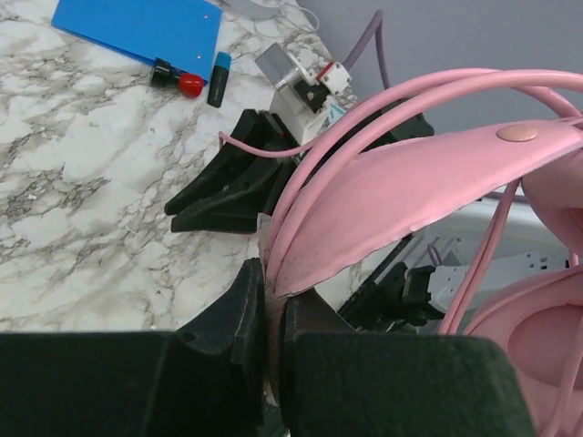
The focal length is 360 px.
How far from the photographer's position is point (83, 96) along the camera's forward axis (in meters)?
0.502

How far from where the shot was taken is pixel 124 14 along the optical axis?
554mm

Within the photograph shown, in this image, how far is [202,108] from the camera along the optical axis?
59.7cm

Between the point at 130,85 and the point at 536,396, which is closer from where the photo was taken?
the point at 536,396

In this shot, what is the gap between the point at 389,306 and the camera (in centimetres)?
64.5

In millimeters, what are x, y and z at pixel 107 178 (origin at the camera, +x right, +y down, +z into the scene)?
(-259, -61, 492)

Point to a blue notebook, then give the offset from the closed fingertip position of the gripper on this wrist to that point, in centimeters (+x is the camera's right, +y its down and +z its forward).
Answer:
(137, 27), offset (-24.2, -32.7, 40.9)

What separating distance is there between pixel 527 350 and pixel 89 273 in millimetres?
467

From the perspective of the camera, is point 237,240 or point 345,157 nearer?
point 345,157

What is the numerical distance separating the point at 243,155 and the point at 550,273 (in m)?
0.242

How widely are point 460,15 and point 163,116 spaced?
0.545 meters

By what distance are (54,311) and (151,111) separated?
0.313 m

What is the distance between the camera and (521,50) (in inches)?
23.39

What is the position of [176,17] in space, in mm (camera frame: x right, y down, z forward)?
(-199, -345, 594)

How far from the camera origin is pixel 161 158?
539 mm

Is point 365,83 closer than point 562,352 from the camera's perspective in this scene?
No

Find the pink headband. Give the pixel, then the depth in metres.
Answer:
(401, 196), 0.106 metres

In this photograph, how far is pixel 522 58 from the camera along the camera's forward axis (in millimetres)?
599

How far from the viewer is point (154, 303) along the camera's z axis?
0.482m
